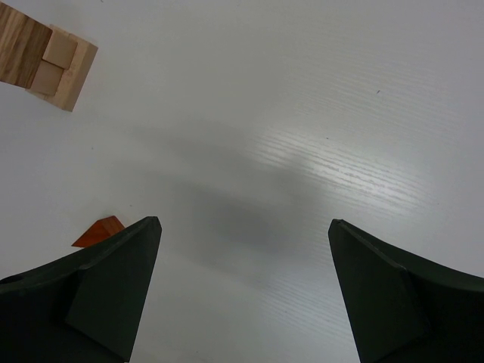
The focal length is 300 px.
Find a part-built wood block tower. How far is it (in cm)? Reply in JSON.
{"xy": [46, 60], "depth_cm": 27.8}
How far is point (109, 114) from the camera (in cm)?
31.2
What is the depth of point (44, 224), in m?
0.331
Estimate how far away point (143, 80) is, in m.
0.305
